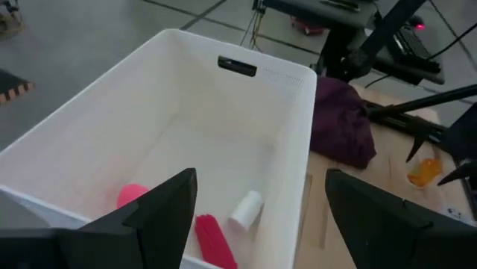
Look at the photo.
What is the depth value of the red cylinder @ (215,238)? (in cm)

40.0 cm

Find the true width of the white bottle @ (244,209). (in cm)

4.0 cm

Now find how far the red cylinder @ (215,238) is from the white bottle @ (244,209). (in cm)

8.1 cm

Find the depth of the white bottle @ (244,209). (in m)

0.454 m

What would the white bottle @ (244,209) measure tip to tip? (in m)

0.076 m

